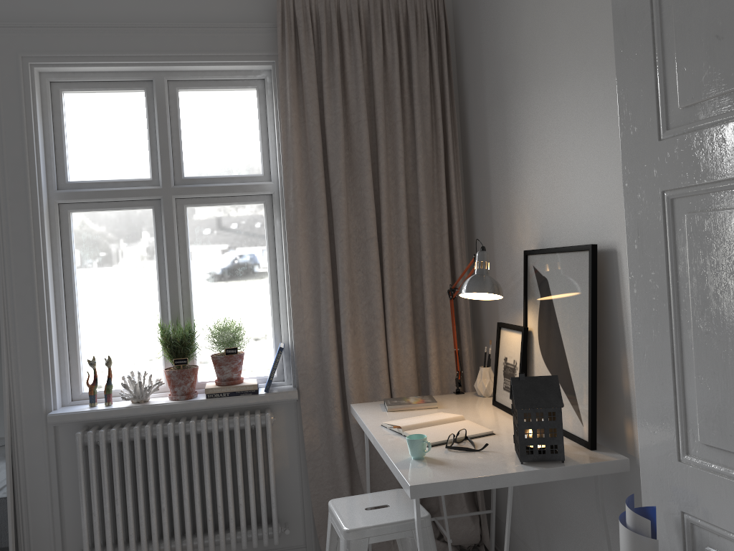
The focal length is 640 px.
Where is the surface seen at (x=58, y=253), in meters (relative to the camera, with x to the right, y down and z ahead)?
(-1.41, -0.09, 2.90)

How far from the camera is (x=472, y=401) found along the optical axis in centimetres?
266

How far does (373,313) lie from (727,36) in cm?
194

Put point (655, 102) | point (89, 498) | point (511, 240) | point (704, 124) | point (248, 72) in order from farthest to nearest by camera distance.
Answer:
point (248, 72) > point (89, 498) > point (511, 240) > point (655, 102) > point (704, 124)

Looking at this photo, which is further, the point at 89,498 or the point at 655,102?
the point at 89,498

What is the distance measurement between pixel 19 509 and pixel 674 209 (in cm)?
284

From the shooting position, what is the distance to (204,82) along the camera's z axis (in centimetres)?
304

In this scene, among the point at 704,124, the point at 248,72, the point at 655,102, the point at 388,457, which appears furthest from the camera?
the point at 248,72

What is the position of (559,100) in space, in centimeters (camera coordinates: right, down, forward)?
(65, -58, 214)

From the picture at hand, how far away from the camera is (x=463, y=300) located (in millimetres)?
2981

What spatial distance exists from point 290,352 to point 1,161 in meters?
1.52

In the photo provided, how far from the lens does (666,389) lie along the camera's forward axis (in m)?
1.44

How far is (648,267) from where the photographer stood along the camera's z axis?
1.47 m

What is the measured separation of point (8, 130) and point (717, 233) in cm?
278

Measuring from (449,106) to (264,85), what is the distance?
2.95 ft

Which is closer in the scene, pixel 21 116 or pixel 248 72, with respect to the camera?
pixel 21 116

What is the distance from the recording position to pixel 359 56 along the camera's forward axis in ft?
9.64

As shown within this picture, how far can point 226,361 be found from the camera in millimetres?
2891

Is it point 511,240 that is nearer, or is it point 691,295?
point 691,295

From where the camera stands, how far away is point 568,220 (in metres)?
2.14

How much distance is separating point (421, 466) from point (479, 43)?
190 cm

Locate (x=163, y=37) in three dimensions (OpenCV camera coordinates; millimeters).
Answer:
(-928, -1071, 2892)

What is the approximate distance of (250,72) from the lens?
305cm
